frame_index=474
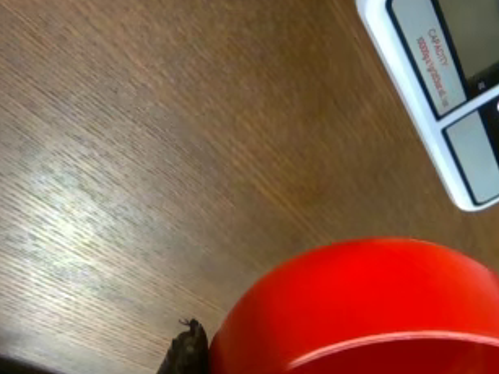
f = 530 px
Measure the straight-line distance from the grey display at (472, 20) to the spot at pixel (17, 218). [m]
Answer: 0.183
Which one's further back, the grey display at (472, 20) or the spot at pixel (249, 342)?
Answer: grey display at (472, 20)
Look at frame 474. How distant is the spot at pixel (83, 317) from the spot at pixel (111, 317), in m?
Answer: 0.013
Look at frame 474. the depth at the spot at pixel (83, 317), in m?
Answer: 0.245
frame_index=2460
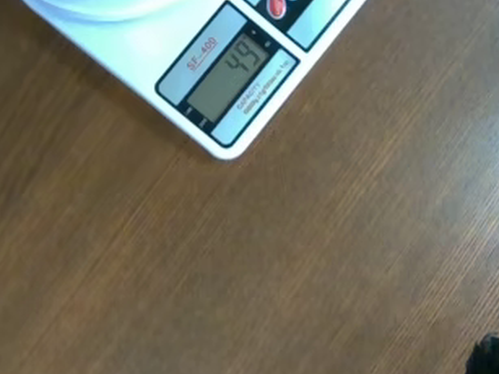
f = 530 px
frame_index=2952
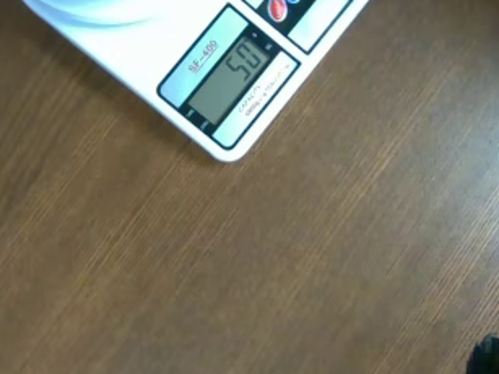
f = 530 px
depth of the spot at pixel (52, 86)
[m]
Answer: 0.318
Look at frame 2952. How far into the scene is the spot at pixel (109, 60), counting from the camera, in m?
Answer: 0.296
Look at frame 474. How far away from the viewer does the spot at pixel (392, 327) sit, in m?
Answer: 0.071
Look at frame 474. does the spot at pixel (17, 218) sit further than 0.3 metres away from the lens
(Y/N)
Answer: N
